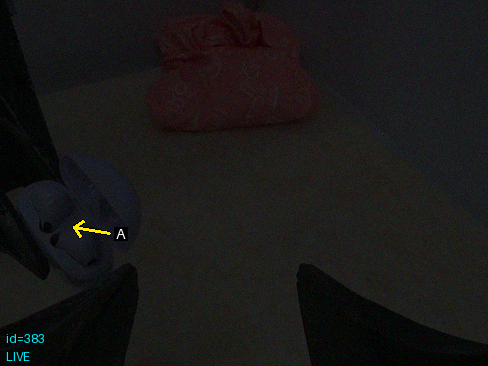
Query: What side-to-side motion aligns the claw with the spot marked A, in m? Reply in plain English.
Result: Looks like 0.056 m left.
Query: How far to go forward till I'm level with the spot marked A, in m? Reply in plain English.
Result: About 0.007 m, forward only.
